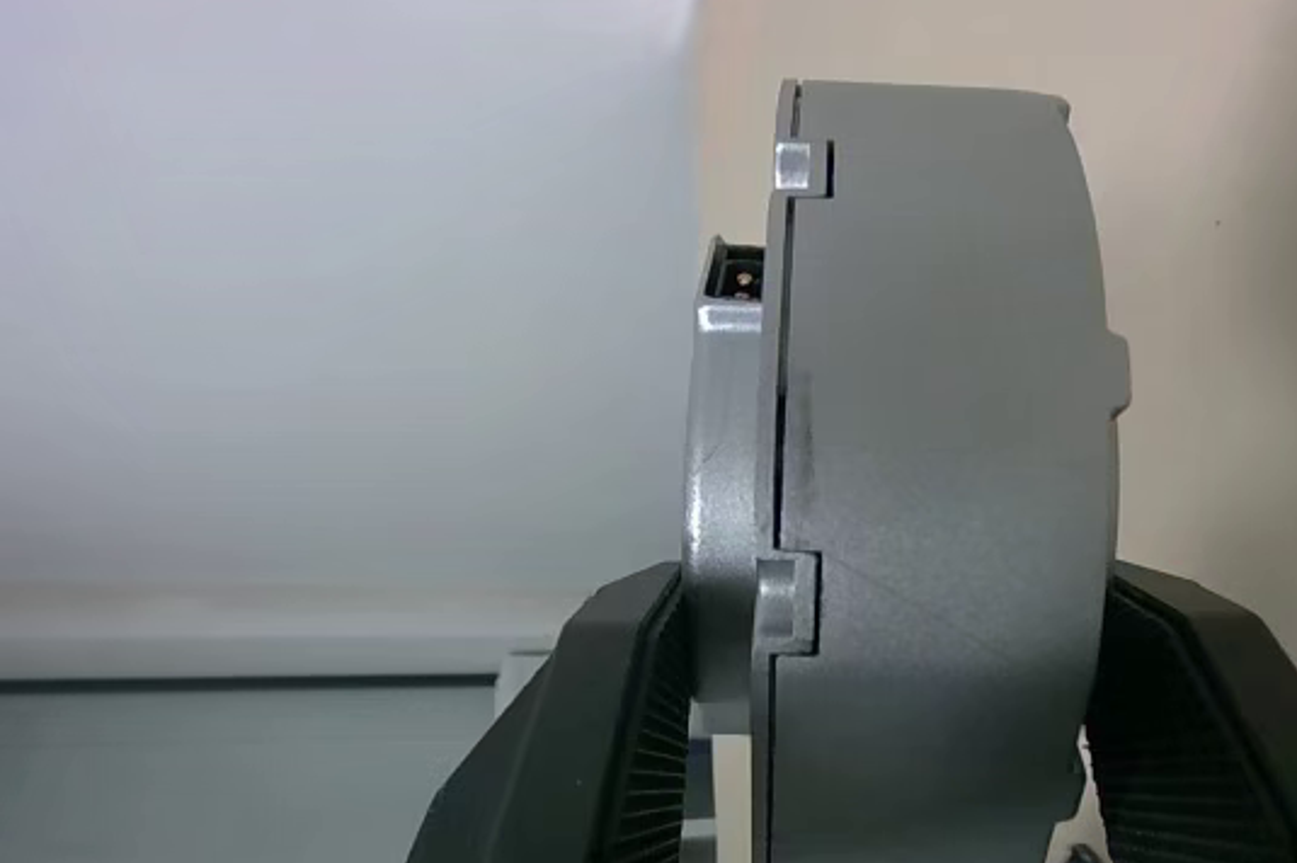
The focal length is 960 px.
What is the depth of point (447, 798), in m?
0.069
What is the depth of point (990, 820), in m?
0.086
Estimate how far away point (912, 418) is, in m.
0.082
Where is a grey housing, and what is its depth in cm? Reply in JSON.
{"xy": [903, 573], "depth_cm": 8.0}
